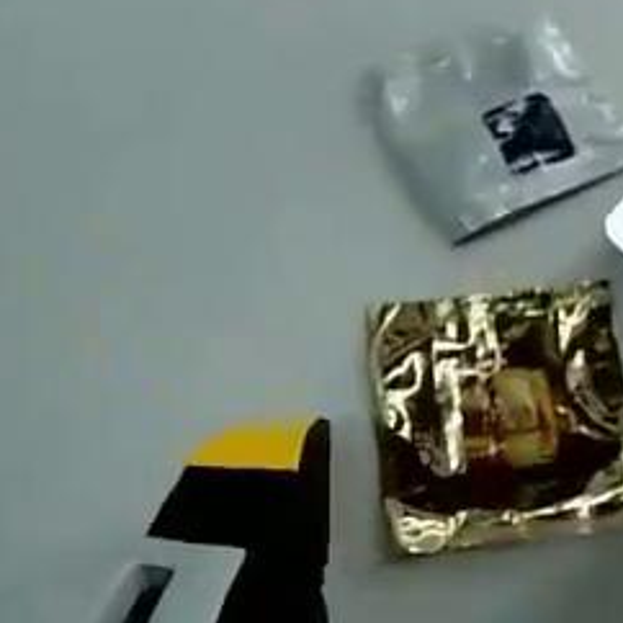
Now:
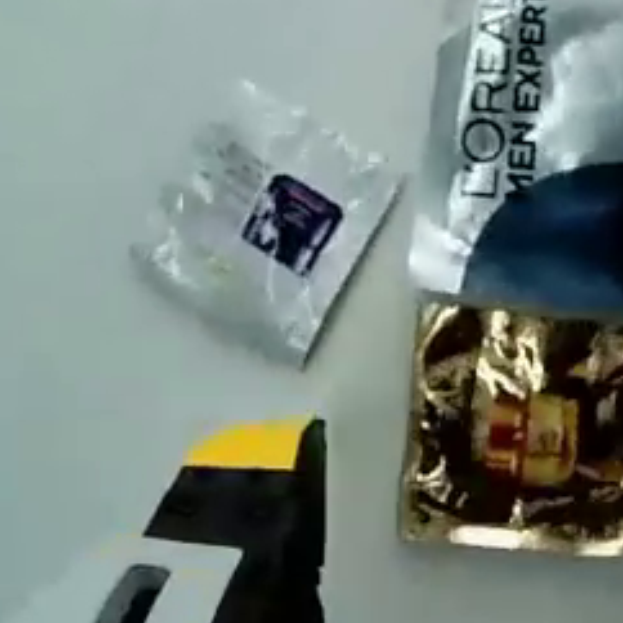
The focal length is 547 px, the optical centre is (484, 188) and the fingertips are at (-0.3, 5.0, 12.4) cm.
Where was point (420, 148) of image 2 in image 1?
out of view
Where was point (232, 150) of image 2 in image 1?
[513, 56]
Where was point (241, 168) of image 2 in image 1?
[512, 72]
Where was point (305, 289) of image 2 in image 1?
[507, 184]
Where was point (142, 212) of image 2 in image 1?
[398, 49]
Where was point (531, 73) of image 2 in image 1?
out of view
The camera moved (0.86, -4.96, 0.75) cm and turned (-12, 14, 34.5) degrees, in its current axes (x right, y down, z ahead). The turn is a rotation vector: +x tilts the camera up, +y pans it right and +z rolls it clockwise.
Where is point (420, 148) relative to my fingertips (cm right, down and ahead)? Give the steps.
Same point in image 1: out of view, so can't triangulate
Depth by eye ≈ 14.7 cm
Right of the camera = (x − centre x) × depth ÷ focal length = (420 − 484) × 14.7 ÷ 547 = -1.7 cm
Down from the camera = (y − centre y) × depth ÷ focal length = (148 − 188) × 14.7 ÷ 547 = -1.1 cm
Offset = (right, down, depth) − fingertips = (-1.7, -1.1, 14.7) − (-0.3, 5.0, 12.4) = (-1.4, -6.1, 2.3) cm
Would closing now pinch that exact spot? no
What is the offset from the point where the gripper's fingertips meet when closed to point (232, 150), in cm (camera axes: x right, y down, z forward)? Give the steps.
Same point in image 1: (513, 56)
Lens distortion: significant, but it mostly cancels in the depth
Corrected for the turn = (513, 56) rotated by (12, -14, -34.5) degrees = (256, -24)
Disparity in y = -24 − 150 = -174 px
Pixels from centre = -24 − 188 = -212 px
Depth = (focal length × move down − pixels from centre × move ahead) ÷ disparity = (547 × (-4.96) − (-212) × 0.75) ÷ (-174) = (-2713.12 − (-159)) ÷ (-174) = -2554.12 ÷ (-174) = 14.7 cm
Right of the camera ≈ -7.3 cm
Down from the camera ≈ -1.1 cm
Offset = (right, down, depth) − fingertips = (-7.3, -1.1, 14.7) − (-0.3, 5.0, 12.4) = (-7.0, -6.1, 2.3) cm
Would closing now pinch that exact spot? no
